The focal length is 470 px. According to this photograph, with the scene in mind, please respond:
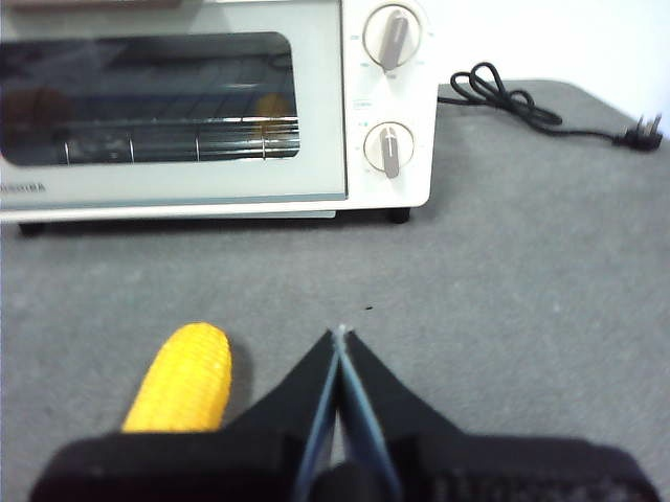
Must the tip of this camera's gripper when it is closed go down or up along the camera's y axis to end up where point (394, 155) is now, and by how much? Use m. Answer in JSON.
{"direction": "up", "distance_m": 0.093}

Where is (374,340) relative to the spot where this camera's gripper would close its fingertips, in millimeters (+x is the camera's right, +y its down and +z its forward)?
(19, 31, 160)

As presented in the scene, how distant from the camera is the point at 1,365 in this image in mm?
283

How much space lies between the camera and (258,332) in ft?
0.988

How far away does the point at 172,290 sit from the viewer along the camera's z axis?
33.9cm

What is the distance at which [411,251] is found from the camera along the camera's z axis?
0.372m

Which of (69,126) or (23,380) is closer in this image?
(23,380)

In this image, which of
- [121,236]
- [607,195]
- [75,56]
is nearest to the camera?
[75,56]

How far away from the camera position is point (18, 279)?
35.4cm

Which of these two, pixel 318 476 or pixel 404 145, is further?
pixel 404 145

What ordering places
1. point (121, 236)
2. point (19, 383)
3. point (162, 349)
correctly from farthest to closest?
1. point (121, 236)
2. point (19, 383)
3. point (162, 349)

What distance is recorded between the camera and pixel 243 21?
0.298 metres

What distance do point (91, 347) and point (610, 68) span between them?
0.831 meters

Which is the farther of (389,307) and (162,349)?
(389,307)

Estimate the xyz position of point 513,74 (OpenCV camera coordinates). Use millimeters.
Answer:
(276, -284, 771)

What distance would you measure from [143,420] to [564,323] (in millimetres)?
247

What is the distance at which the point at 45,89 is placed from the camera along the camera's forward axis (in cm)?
32.7

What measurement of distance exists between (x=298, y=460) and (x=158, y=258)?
0.333 m

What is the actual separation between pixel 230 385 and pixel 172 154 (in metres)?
0.193

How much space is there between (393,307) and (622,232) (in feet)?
0.697

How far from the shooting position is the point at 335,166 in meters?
0.357

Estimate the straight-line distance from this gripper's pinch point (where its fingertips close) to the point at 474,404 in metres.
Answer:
0.149

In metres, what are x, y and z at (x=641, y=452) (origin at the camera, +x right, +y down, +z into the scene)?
(0.142, 0.097, 0.226)

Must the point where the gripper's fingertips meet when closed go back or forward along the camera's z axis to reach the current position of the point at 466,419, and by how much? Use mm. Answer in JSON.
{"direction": "forward", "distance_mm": 110}

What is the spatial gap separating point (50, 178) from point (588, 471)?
403mm

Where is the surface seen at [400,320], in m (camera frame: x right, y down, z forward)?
(0.037, 0.047, 0.307)

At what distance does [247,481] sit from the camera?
0.053 m
